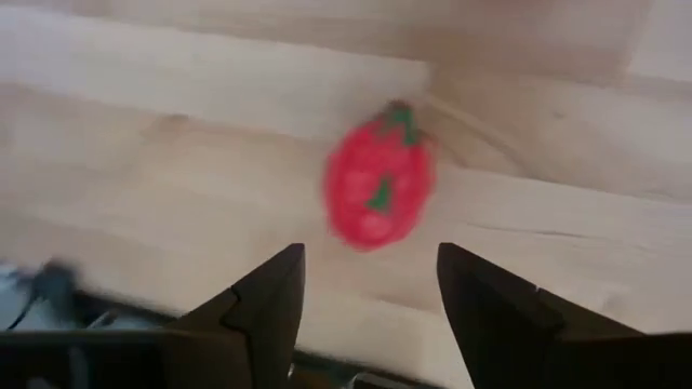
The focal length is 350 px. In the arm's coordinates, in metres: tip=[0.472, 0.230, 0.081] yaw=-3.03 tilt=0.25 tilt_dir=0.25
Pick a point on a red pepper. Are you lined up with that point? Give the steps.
Red pepper: pixel (378, 182)
Spot straight below the gripper: (391, 210)
Error right in the image: about -0.006 m
Error up in the image: about 0.012 m
Image right, in the arm's axes = (cos(yaw), sin(yaw)) = (cos(-3.03), sin(-3.03)) = (-0.994, -0.111)
Image up, in the arm's axes = (-sin(yaw), cos(yaw)) = (0.111, -0.994)
Move = error right * image right + error up * image up = -0.006 * (-0.994, -0.111) + 0.012 * (0.111, -0.994) = (0.007, -0.011) m
Target = tip + move = (0.472, 0.230) + (0.007, -0.011) = (0.479, 0.219) m
Distance to move = sqrt(0.007^2 + (-0.011)^2) = 0.013 m
Lined up (within 0.02 m)? 0.013 < 0.02, so yes
